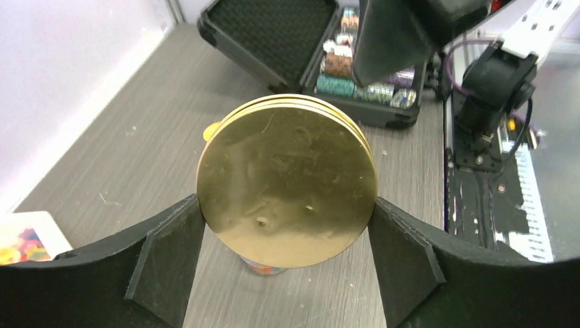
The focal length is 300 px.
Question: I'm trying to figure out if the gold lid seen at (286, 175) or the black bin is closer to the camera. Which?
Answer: gold lid

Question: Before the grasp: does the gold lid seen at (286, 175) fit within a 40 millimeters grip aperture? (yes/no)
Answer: No

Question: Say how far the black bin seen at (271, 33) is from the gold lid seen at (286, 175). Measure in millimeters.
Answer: 532

